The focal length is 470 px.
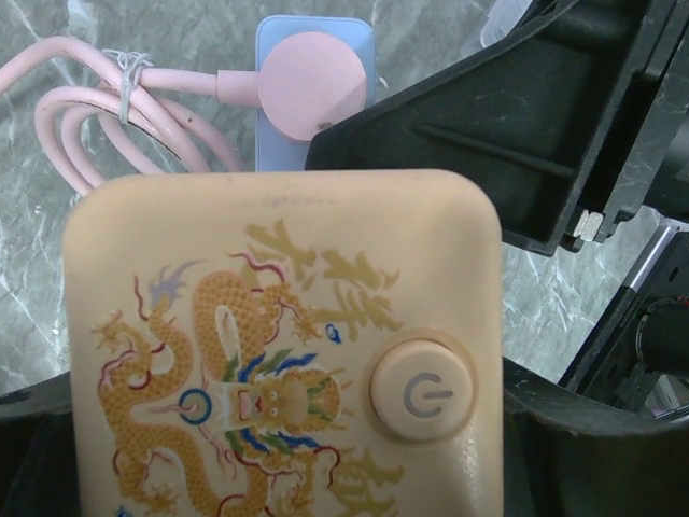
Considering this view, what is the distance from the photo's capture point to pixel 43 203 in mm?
252

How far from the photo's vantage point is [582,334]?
0.403 m

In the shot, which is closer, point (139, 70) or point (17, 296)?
point (139, 70)

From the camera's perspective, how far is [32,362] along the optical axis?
0.255m

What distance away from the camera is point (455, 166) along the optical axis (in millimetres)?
139

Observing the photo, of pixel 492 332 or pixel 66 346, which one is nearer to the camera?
pixel 492 332

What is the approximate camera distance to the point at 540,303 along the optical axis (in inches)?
15.15

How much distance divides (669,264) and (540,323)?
0.146m

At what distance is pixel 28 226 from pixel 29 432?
0.241m

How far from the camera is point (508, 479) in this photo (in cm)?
6.9

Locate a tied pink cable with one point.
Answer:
(104, 116)

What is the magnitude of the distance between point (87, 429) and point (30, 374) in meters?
0.245

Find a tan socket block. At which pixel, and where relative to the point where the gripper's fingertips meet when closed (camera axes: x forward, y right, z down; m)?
(284, 346), offset (-0.090, 0.000, -0.007)

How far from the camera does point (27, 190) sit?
249 millimetres

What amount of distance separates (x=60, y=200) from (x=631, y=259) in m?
0.450

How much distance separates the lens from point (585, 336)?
405mm

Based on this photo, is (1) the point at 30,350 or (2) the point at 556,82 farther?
(1) the point at 30,350

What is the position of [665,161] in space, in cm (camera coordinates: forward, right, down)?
(14.7, 10.2, -3.1)

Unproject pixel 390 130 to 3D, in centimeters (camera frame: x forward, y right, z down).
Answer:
(14.1, 1.4, -3.9)
